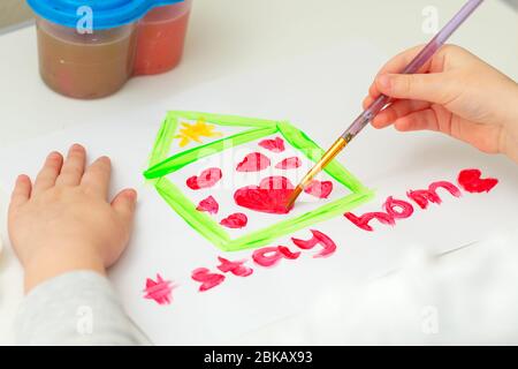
- What size is the paint jar at (85, 59) along its longest edge?
a. 0.038 metres b. 0.063 metres
- b. 0.063 metres
- Could you estimate how far the paint jar at (85, 59) is from the camera?
a. 1.214 metres b. 0.852 metres
- b. 0.852 metres
